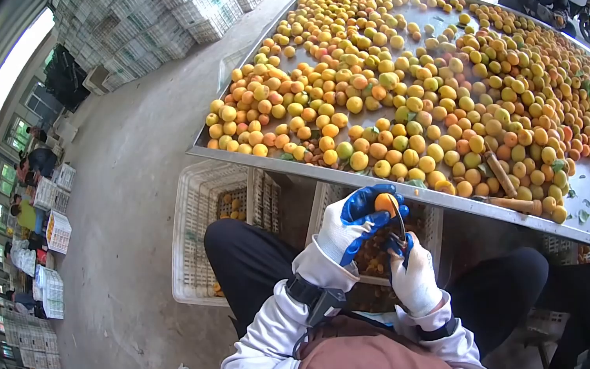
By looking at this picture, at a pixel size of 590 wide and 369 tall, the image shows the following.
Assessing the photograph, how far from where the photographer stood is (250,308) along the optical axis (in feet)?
1.50

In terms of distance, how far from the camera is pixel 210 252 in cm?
47.7

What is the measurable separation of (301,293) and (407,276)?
0.527 feet

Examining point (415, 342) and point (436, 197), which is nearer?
point (415, 342)

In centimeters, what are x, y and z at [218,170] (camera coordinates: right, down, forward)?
(-31.3, -6.1, 94.7)

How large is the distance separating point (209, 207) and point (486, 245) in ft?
3.70

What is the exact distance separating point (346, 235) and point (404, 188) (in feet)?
0.62

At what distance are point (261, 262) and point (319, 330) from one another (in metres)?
0.18

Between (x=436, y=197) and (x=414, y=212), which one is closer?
(x=436, y=197)

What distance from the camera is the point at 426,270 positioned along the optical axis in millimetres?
296

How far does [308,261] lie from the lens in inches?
13.53

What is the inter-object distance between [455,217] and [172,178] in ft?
4.78

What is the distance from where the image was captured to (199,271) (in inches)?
34.09

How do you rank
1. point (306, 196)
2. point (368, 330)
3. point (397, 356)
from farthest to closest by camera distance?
point (306, 196), point (368, 330), point (397, 356)

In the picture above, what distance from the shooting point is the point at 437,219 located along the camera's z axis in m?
0.53

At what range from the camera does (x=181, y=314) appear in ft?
3.11

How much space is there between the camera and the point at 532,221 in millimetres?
298

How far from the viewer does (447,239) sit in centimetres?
76.7

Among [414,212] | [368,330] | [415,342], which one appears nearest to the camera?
[415,342]

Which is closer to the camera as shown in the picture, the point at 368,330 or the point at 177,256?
the point at 368,330

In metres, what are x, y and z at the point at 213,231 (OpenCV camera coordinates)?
(-0.180, 0.098, 0.495)

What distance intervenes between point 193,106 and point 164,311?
1356 mm

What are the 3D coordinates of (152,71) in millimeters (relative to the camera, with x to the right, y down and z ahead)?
(-1625, -1272, 2123)
